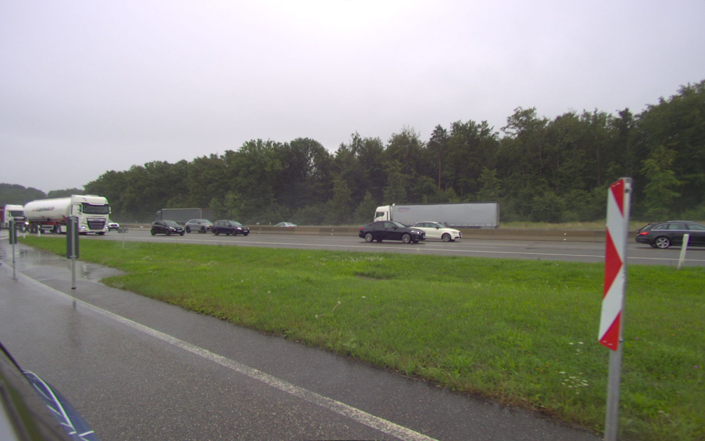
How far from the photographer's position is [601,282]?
903 cm

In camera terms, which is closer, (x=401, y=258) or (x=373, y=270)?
(x=373, y=270)

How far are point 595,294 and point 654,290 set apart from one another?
6.63 ft

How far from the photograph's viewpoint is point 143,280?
9508mm

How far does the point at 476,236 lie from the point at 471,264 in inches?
814

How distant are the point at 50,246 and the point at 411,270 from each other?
2542 cm

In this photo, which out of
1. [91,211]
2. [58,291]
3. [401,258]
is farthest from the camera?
[91,211]

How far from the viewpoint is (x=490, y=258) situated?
12.4 m

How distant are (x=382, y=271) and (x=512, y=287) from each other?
4098 mm

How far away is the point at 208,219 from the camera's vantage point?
71.8 metres

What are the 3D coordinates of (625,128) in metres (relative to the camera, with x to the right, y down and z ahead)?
(54.54, -17.34, 71.75)

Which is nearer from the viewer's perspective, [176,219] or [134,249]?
[134,249]

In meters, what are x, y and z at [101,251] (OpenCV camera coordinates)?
(-13.04, 1.67, 19.42)

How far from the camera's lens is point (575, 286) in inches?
346

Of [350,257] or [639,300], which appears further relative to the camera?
[350,257]

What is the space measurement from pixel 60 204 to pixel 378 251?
38528 millimetres

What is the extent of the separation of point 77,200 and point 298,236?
22074 millimetres

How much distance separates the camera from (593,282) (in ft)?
29.4

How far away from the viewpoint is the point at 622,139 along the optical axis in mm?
72737

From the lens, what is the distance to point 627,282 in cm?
886

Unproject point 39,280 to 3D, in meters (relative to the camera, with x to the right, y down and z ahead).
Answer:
(-8.83, 1.70, 10.53)

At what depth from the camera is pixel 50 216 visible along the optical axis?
39.2m

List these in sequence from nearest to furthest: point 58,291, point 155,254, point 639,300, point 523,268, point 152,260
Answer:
point 639,300 → point 58,291 → point 523,268 → point 152,260 → point 155,254
